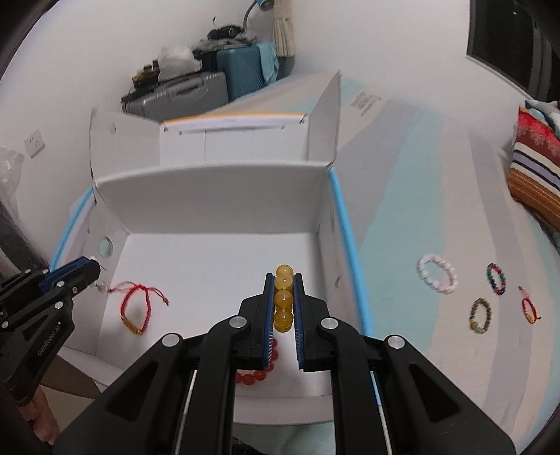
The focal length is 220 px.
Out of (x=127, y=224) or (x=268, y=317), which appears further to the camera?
(x=127, y=224)

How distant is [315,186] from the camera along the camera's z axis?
0.815ft

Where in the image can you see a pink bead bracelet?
[437, 273]

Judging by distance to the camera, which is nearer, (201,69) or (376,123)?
(376,123)

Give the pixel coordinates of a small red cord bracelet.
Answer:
(530, 309)

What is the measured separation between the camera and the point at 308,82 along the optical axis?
2.996ft

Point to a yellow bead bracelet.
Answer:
(283, 299)

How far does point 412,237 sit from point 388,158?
11.07 inches

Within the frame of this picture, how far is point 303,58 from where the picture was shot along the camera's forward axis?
0.994 meters

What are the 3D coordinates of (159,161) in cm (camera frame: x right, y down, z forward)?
(-29.5, -15.4, 42.2)

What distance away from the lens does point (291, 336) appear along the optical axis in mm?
224

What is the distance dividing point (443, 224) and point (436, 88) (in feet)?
2.985

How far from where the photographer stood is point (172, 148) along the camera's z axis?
0.421 metres

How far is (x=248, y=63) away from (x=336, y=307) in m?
1.109

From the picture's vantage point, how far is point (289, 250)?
0.299 metres

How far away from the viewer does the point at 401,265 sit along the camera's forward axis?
0.931ft

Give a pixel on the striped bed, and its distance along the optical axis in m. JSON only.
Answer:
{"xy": [413, 195], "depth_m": 0.404}

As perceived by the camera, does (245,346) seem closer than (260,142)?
Yes

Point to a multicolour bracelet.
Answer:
[496,279]

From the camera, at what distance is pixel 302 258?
0.291 metres

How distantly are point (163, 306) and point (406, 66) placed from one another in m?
1.309

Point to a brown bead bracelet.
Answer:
(480,315)

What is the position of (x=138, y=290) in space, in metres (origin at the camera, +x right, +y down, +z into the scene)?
(-0.212, 0.090, 0.248)
